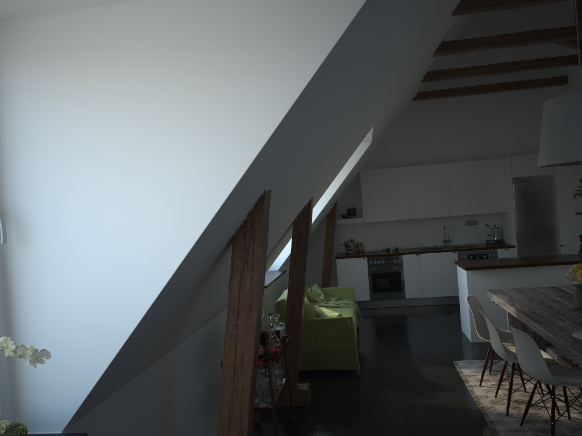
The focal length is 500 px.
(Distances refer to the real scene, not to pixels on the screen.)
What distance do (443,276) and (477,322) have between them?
3.62 meters

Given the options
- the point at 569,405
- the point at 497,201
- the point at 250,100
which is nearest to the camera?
the point at 250,100

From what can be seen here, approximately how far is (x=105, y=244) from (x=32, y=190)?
0.37 metres

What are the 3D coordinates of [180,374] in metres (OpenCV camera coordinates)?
(-0.71, 1.01, 3.23)

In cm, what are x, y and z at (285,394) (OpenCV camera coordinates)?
(-5, 159, 454)

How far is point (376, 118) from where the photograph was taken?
5119 millimetres

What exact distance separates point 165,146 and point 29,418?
3.99 ft

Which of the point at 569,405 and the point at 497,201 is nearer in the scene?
the point at 569,405

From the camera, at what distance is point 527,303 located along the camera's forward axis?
4.41 meters

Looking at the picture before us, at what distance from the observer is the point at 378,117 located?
5.17m

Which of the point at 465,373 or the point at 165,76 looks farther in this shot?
the point at 465,373

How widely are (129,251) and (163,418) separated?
1.45m

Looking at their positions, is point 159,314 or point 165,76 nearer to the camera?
point 165,76

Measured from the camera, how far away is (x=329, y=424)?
4089 mm

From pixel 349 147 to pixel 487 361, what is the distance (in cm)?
235

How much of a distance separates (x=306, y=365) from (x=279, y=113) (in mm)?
4043

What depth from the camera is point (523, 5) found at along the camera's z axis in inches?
184

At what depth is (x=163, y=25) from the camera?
1887 millimetres

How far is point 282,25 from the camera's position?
1823mm

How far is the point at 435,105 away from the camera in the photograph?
9005 mm

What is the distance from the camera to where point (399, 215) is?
869cm

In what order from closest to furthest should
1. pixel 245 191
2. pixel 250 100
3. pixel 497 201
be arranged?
pixel 250 100 < pixel 245 191 < pixel 497 201

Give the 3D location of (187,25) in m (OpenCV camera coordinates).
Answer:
(-0.38, -0.71, 1.87)
